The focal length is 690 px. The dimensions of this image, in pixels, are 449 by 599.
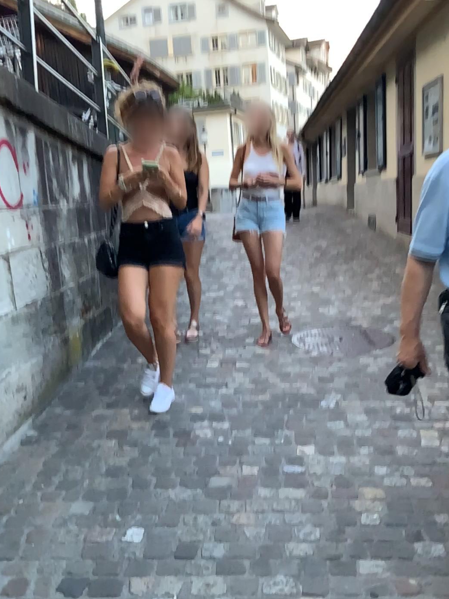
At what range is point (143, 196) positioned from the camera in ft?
11.6

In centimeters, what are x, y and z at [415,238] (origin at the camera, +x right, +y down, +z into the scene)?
(57, -18, 206)

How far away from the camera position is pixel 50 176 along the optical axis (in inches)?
161

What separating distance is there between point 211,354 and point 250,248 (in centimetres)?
81

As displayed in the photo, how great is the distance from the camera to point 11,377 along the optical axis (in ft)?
10.7

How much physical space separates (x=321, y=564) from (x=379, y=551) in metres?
0.22

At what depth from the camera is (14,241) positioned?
3.40 meters

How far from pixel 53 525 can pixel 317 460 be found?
1163 mm

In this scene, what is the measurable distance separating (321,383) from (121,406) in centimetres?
118

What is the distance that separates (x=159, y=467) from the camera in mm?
3034

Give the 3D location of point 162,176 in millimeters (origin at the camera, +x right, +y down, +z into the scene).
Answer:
(-322, -642, 3610)

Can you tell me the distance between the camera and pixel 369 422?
346 cm

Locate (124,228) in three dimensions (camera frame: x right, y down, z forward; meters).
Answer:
(-0.52, -0.37, 3.57)

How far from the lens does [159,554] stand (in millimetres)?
2347

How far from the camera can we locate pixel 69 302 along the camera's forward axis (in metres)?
4.40

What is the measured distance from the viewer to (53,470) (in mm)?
3036
